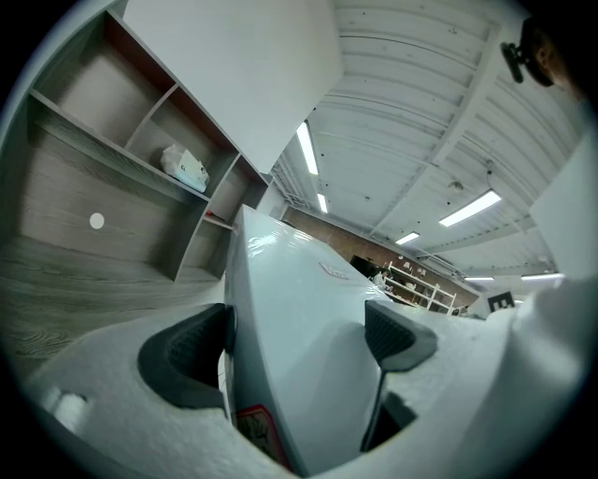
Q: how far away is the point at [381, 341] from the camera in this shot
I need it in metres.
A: Approx. 0.066 metres
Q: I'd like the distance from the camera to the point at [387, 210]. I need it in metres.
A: Approx. 3.267 metres
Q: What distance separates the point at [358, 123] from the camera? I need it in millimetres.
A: Approx. 1534 millimetres
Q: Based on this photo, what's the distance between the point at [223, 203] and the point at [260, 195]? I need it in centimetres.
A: Approx. 18.9 centimetres
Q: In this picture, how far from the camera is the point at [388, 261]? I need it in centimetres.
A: Approx. 456.3 centimetres
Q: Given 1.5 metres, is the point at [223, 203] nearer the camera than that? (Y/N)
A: Y
